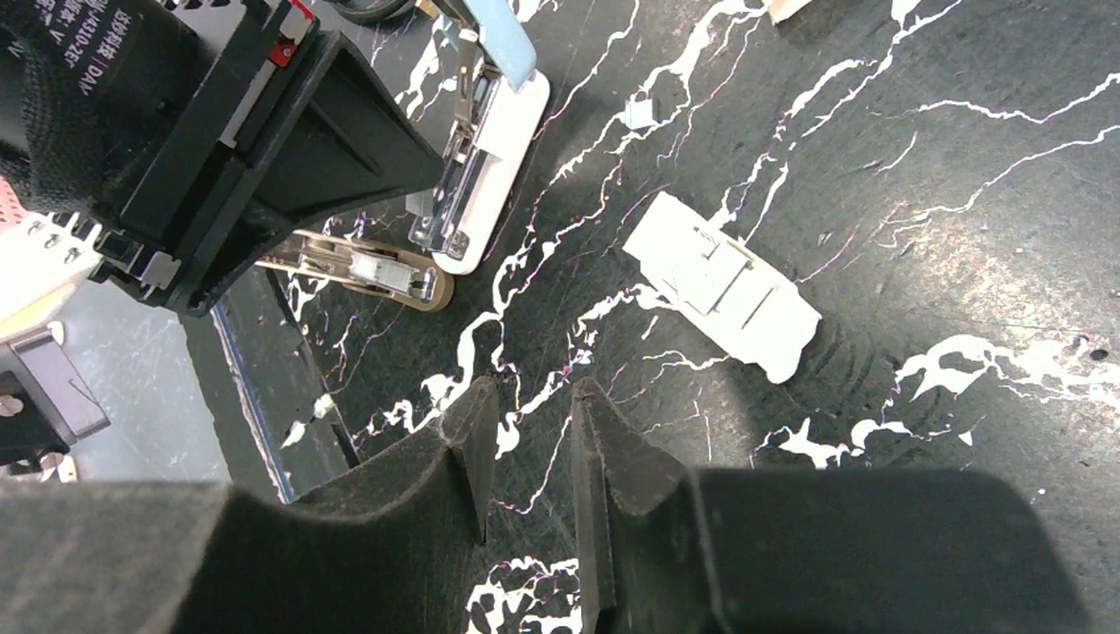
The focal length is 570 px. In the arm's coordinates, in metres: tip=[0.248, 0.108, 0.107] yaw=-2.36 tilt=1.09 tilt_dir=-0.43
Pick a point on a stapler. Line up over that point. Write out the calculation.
Stapler: pixel (495, 173)
Going straight down, the gripper lands at: (675, 385)
Error right in the image ≈ -0.082 m
Error up in the image ≈ 0.102 m
Image right, in the arm's axes = (cos(yaw), sin(yaw)) = (cos(-2.36), sin(-2.36)) = (-0.710, -0.704)
Image up, in the arm's axes = (-sin(yaw), cos(yaw)) = (0.704, -0.710)
Move = error right * image right + error up * image up = -0.082 * (-0.710, -0.704) + 0.102 * (0.704, -0.710) = (0.130, -0.015) m
Target = tip + move = (0.248, 0.108) + (0.130, -0.015) = (0.378, 0.093) m
Distance to move = sqrt(0.130^2 + (-0.015)^2) = 0.131 m
Lined up before the move (within 0.02 m)? 0.131 >= 0.02, so no
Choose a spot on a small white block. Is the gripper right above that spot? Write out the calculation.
Small white block: pixel (720, 283)
Going straight down, the gripper lands at: (675, 385)
Error right in the image ≈ 0.022 m
Error up in the image ≈ 0.038 m
Image right, in the arm's axes = (cos(yaw), sin(yaw)) = (cos(-2.36), sin(-2.36)) = (-0.710, -0.704)
Image up, in the arm's axes = (-sin(yaw), cos(yaw)) = (0.704, -0.710)
Move = error right * image right + error up * image up = 0.022 * (-0.710, -0.704) + 0.038 * (0.704, -0.710) = (0.011, -0.042) m
Target = tip + move = (0.248, 0.108) + (0.011, -0.042) = (0.259, 0.066) m
Distance to move = sqrt(0.011^2 + (-0.042)^2) = 0.043 m
Lined up (within 0.02 m)? 0.043 >= 0.02, so no
